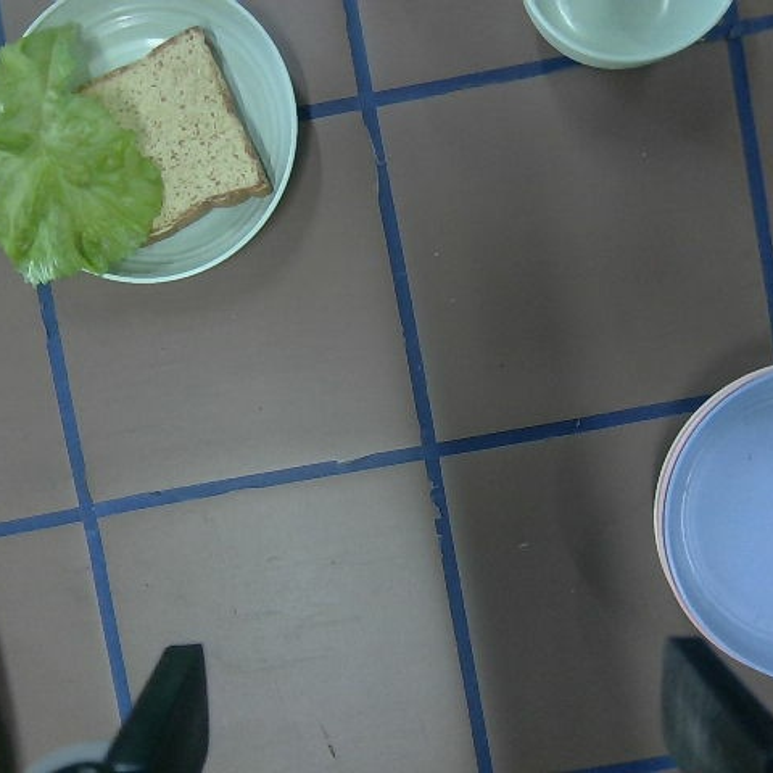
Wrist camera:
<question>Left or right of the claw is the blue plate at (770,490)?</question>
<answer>Right.</answer>
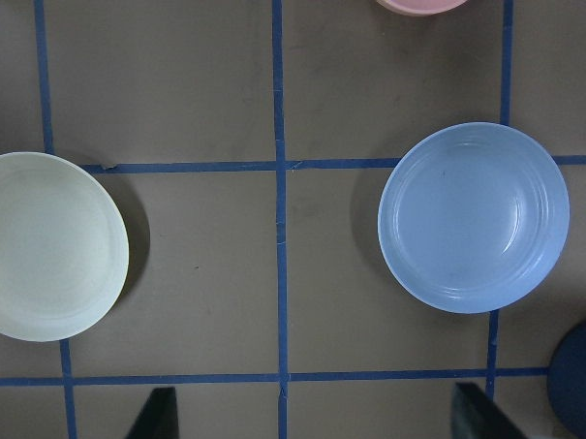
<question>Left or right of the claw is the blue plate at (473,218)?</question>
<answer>Right.</answer>
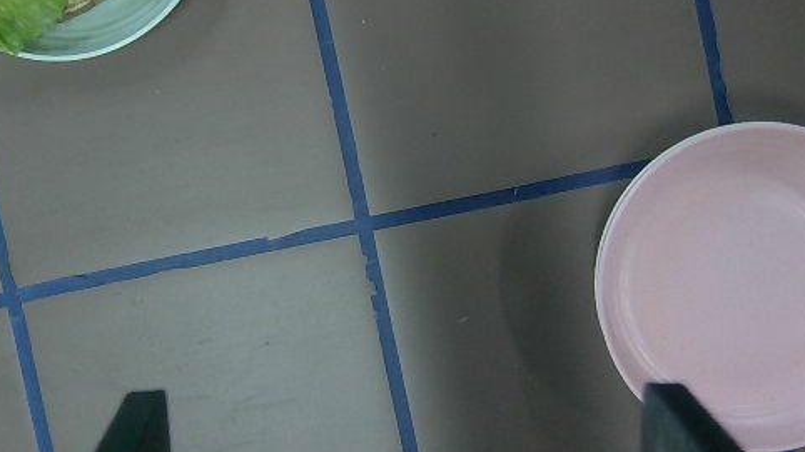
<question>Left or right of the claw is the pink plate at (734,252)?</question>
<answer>Right.</answer>
